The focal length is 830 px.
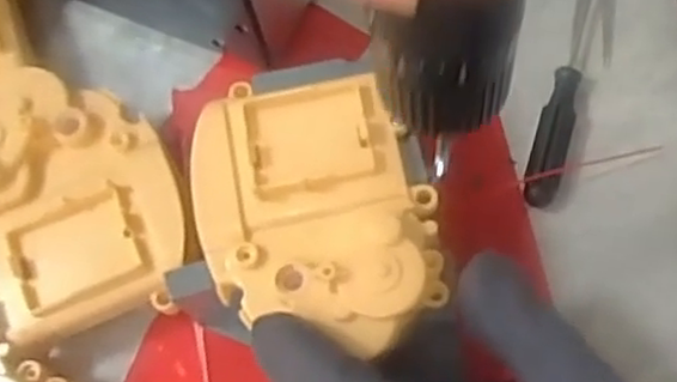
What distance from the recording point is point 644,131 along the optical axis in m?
0.330

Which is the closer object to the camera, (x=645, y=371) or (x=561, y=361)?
(x=561, y=361)

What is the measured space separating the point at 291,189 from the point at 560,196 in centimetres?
11.2

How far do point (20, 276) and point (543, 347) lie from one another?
7.08 inches

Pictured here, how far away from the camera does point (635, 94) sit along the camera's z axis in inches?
13.15

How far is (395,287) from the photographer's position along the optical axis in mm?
252

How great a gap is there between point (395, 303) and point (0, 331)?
0.460 feet

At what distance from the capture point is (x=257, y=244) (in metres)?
0.270

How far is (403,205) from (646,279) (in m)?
0.109

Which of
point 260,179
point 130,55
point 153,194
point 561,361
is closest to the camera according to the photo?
point 561,361

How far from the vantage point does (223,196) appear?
0.277 metres

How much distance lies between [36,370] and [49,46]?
14.3cm

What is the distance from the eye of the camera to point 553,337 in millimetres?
246

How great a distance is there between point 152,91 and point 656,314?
224 millimetres

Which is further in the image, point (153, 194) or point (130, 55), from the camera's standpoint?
point (130, 55)

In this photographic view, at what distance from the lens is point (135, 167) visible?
0.314 m

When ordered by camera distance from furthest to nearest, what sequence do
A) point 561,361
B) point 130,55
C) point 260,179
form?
point 130,55
point 260,179
point 561,361

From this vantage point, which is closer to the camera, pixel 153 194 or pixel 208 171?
pixel 208 171

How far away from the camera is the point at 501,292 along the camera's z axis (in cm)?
25.3

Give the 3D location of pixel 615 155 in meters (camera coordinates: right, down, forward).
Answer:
(0.112, -0.015, 0.322)

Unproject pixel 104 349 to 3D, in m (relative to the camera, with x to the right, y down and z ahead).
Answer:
(-0.086, 0.059, 0.327)

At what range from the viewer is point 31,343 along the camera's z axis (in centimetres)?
30.0

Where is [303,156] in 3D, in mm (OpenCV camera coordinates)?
(-11, -11, 275)
